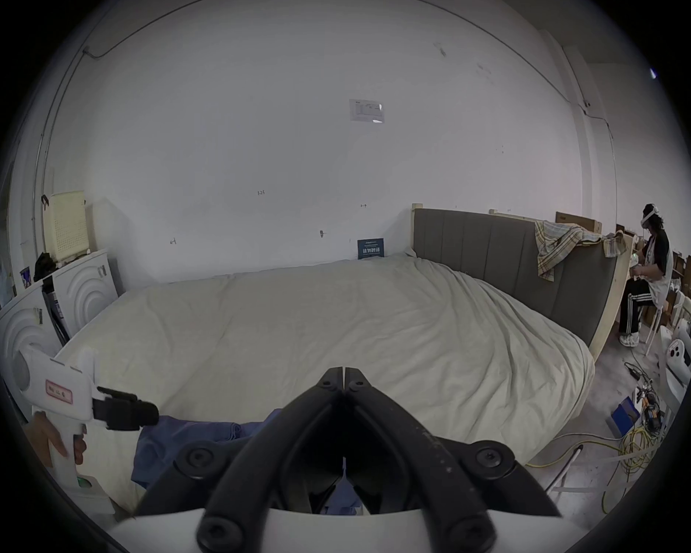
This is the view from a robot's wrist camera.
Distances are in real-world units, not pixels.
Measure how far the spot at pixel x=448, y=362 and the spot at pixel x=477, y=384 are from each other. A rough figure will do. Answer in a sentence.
My estimate is 9 cm.

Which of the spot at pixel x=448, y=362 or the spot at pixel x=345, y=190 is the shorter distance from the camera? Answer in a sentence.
The spot at pixel x=448, y=362 is the nearer one.

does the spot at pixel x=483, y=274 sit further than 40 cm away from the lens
Yes

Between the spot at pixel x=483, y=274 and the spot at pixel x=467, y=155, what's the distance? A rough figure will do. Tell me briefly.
Around 116 cm.

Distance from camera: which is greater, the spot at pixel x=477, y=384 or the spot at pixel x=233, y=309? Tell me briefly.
the spot at pixel x=233, y=309

